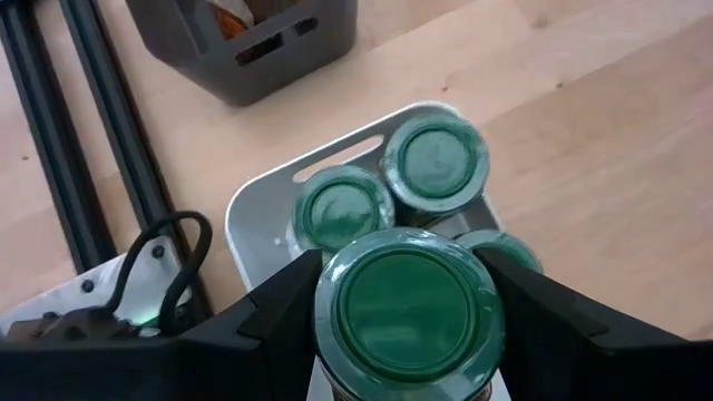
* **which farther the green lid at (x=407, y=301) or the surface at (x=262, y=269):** surface at (x=262, y=269)
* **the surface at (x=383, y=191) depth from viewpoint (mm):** 153
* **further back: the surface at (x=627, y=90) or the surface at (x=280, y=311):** surface at (x=627, y=90)
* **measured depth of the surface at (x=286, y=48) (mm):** 237
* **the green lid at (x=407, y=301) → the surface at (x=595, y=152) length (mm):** 245
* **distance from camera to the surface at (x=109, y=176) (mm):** 287
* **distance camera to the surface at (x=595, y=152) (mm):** 258
